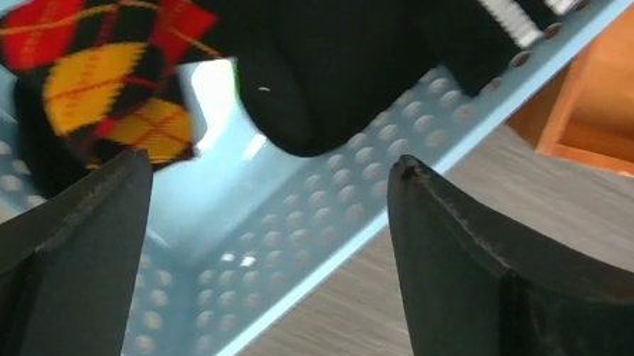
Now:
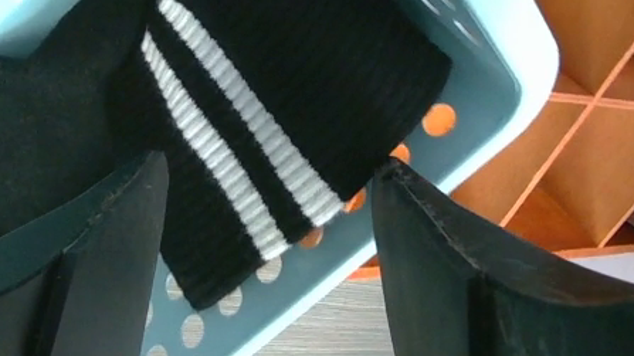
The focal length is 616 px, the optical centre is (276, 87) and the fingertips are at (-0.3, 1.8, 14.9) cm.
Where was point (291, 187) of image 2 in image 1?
out of view
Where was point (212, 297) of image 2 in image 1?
[481, 77]
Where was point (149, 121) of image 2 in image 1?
out of view
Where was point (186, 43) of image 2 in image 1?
out of view
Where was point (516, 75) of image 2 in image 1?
out of view
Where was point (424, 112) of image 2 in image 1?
out of view
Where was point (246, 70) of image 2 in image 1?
out of view
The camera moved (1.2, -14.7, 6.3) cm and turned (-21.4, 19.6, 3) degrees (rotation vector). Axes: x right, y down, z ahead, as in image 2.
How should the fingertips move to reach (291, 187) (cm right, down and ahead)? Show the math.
In image 1: out of view, so can't triangulate
Depth ≈ 15.1 cm
Right of the camera = (x - centre x) · depth / focal length = (291 - 276) · 15.1 / 616 = 0.4 cm
Down from the camera = (y - centre y) · depth / focal length = (187 - 87) · 15.1 / 616 = 2.5 cm
Offset = (right, down, depth) - fingertips = (0.4, 2.5, 15.1) - (-0.3, 1.8, 14.9) = (0.7, 0.7, 0.2) cm
Between the fingers? yes
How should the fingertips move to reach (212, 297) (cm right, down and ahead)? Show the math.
In image 1: (481, 77)
Lens distortion: small
Corrected for the turn = (481, 77) rotated by (21.4, -19.6, -3) degrees = (261, -167)
Shift in y = -167 - 297 = -464 px
Pixels from centre = -167 - 87 = -254 px
Depth = (focal length · move down - pixels from centre · move ahead) / shift = (616 · (-14.7) - (-254) · 6.3) / (-464) = (-9055.2 - (-1600.2)) / (-464) = -7455 / (-464) = 16.1 cm
Right of the camera = (x - centre x) · depth / focal length = (212 - 276) · 16.1 / 616 = -1.7 cm
Down from the camera = (y - centre y) · depth / focal length = (297 - 87) · 16.1 / 616 = 5.5 cm
Offset = (right, down, depth) - fingertips = (-1.7, 5.5, 16.1) - (-0.3, 1.8, 14.9) = (-1.4, 3.7, 1.2) cm
Between the fingers? no
